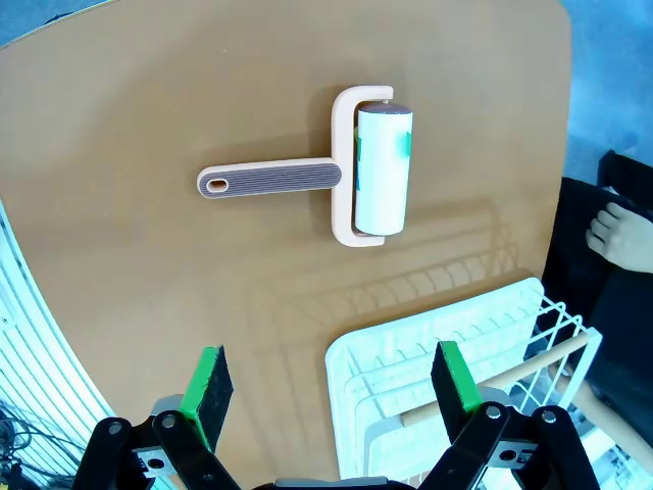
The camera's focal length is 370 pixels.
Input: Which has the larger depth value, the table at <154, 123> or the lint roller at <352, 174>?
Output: the lint roller
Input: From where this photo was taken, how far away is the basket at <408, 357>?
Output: about 43.6 cm
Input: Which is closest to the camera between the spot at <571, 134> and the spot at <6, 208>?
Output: the spot at <6, 208>
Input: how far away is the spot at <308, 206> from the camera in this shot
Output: about 31.8 cm
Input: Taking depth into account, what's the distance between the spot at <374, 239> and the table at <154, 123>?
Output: about 21.4 cm
